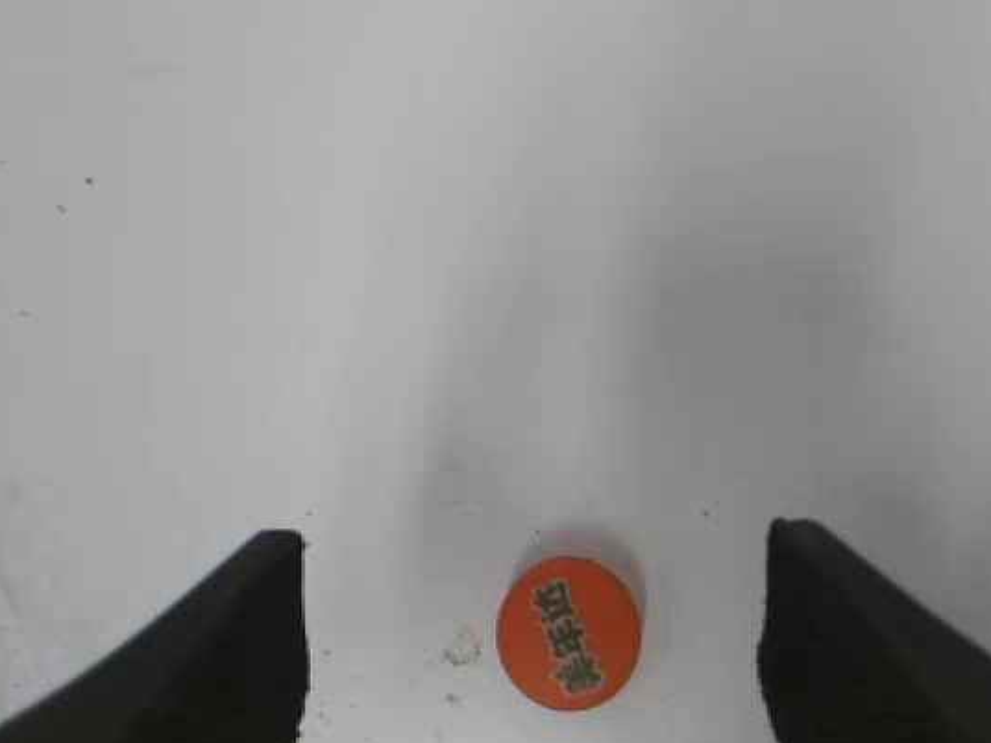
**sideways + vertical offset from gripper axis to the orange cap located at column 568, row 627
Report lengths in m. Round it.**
right 0.01, then down 0.03

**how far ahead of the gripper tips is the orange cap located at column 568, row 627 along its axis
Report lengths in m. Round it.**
0.04

